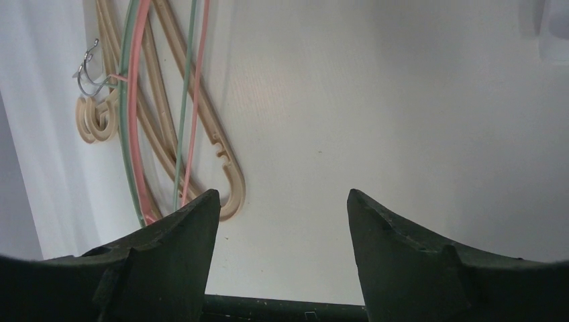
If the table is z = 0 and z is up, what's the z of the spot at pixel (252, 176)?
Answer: 0.0 centimetres.
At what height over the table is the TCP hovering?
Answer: 10.3 centimetres.
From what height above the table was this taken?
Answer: 22.6 centimetres.
